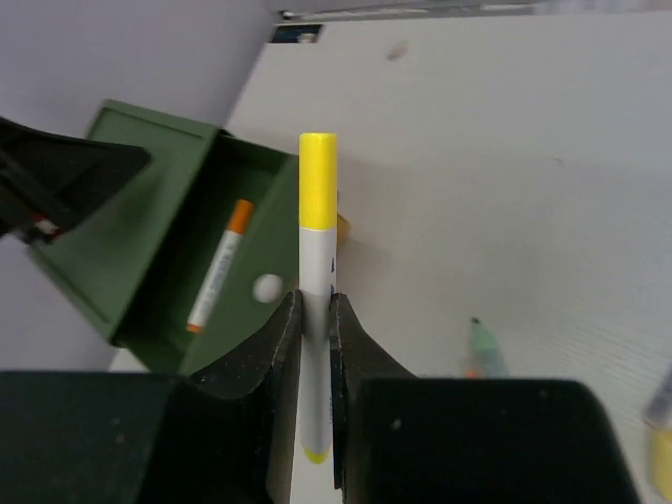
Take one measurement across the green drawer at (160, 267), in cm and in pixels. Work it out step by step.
True size: about 18.8 cm
Edges: (123, 345), (226, 135)
Apparent size = sqrt((226 - 123)^2 + (345 - 135)^2) = 234 px
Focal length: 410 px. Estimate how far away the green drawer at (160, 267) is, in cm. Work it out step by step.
Distance from the camera = focal length * true size / apparent size = 410 * 18.8 / 234 = 32.9 cm
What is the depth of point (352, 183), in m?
0.512
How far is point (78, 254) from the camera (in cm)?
36.8
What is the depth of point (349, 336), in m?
0.101
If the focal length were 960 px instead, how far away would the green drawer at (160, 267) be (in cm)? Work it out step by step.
Distance from the camera = focal length * true size / apparent size = 960 * 18.8 / 234 = 77.1 cm
